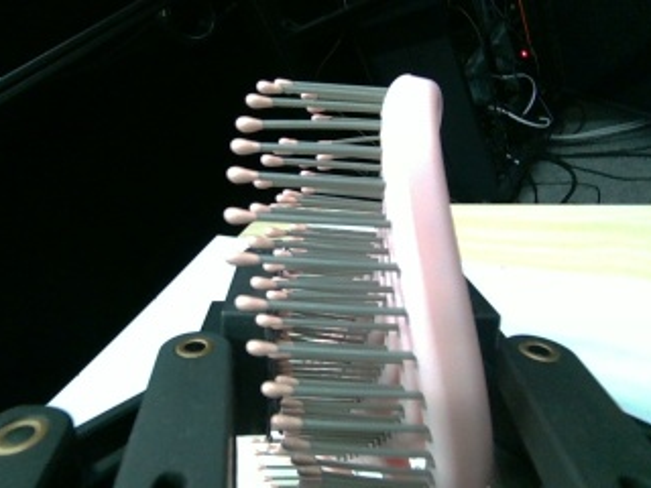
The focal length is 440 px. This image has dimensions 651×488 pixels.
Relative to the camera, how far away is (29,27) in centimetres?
82.2

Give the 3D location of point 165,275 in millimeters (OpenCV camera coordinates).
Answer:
(-397, 79, 1075)

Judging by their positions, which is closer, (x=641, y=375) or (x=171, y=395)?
(x=171, y=395)

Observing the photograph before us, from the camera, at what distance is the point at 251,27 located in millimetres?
1143

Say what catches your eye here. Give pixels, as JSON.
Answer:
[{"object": "brush", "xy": [420, 295]}]

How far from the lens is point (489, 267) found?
33.2 cm

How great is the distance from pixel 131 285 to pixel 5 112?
44.1cm

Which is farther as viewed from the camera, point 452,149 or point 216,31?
point 452,149

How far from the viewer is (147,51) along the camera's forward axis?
97.9 centimetres

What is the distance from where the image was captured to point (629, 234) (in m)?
0.319

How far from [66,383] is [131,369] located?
647mm

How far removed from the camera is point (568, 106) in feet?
4.842

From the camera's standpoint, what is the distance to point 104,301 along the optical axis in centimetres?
98.3

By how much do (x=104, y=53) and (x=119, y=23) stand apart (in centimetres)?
7.4

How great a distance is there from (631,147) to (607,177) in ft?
0.444

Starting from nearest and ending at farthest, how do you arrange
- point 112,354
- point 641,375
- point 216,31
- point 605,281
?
point 641,375, point 605,281, point 112,354, point 216,31

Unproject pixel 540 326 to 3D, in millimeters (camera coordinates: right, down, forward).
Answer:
(130, 50, 278)

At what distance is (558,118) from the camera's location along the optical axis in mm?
1483
